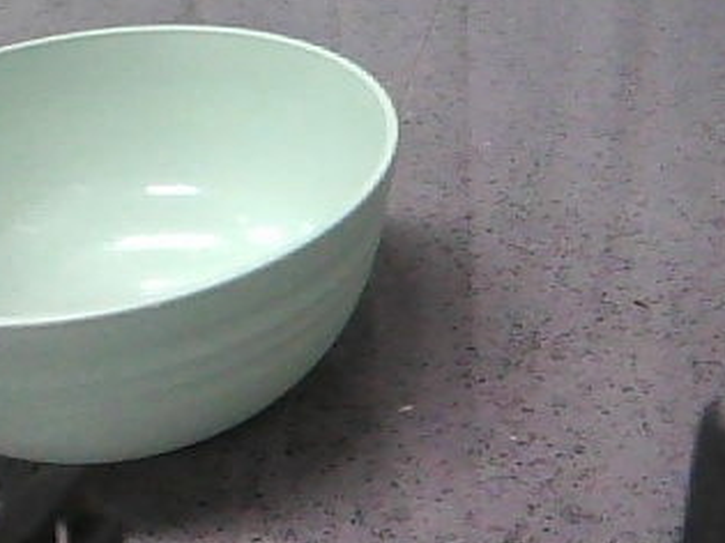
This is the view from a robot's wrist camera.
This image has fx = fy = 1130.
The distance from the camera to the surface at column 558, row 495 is 36.6 cm.
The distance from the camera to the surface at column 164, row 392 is 32.2 cm.
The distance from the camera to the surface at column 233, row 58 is 44.6 cm.
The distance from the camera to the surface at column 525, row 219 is 50.5 cm.
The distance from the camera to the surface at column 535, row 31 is 68.4 cm.
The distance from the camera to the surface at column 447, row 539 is 35.3 cm.
